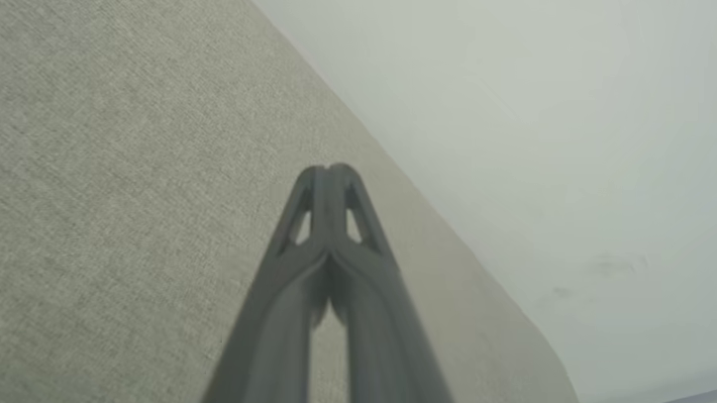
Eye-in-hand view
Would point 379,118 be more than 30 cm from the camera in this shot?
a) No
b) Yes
b

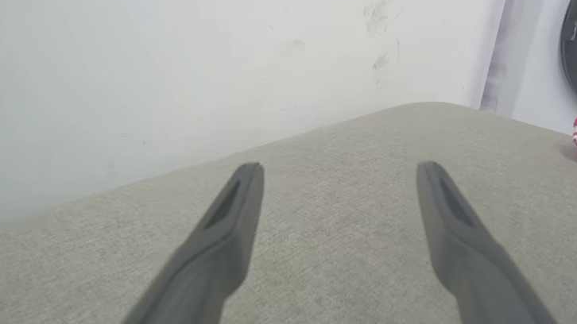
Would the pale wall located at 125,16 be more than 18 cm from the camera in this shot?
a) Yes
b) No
a

